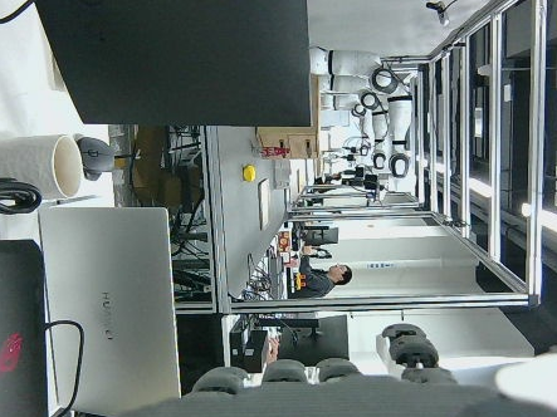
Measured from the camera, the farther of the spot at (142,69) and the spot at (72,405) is the spot at (72,405).
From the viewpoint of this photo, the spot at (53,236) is 33.3 inches away.
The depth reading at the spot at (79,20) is 28.7 inches.
